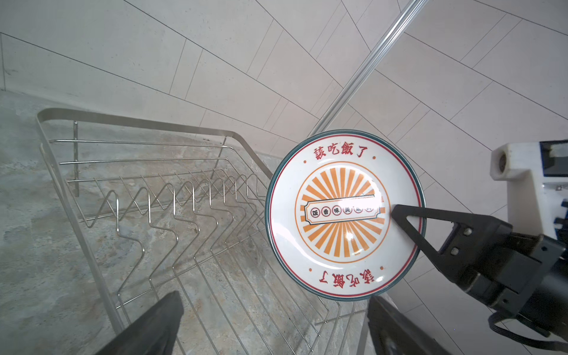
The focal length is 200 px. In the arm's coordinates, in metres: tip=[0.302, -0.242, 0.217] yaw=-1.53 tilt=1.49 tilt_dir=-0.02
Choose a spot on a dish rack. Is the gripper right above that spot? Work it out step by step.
Dish rack: at (160, 188)
Going straight down, the gripper lands: below the image
Offset right in the image ≈ -0.115 m
Offset up in the image ≈ 0.262 m
Image right, in the arm's axes = (cos(yaw), sin(yaw)) = (cos(-1.53), sin(-1.53)) = (0.041, -0.999)
Image up, in the arm's axes = (-sin(yaw), cos(yaw)) = (0.999, 0.041)
Move = offset right × image right + offset up × image up = -0.115 × (0.041, -0.999) + 0.262 × (0.999, 0.041) = (0.257, 0.126) m
Goal = tip + move = (0.302, -0.242) + (0.257, 0.126) = (0.559, -0.116) m
Distance to move = √(0.257² + 0.126²) = 0.286 m
Lined up (within 0.02 m)? 0.286 ≥ 0.02, so no
